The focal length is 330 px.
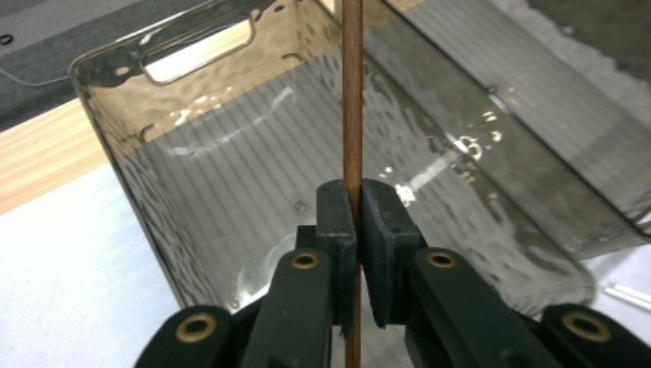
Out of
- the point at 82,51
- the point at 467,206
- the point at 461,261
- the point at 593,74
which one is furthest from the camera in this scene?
the point at 82,51

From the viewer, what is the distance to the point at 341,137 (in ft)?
0.846

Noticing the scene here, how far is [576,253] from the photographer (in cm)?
19.1

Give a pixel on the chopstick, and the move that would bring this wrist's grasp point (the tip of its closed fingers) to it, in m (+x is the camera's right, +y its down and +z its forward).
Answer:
[352, 115], offset (-0.002, -0.027, -0.019)

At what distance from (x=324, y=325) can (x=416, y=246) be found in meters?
0.031

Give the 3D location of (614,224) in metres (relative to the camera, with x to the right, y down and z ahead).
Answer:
(0.139, 0.020, 0.158)

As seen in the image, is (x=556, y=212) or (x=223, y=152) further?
(x=223, y=152)

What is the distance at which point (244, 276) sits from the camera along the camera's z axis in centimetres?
21.5

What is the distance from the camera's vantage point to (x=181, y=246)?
192 millimetres

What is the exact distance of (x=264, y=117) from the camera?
0.266 m

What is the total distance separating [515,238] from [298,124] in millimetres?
176

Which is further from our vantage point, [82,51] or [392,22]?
[82,51]

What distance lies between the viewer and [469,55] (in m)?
0.291

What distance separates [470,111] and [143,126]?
23.9 cm

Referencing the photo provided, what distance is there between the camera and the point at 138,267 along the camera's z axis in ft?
0.724

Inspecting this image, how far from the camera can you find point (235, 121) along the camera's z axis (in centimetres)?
26.4

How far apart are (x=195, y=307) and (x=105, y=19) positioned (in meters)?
1.662

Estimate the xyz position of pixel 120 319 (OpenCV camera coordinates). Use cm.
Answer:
(-12.9, 8.5, 20.7)
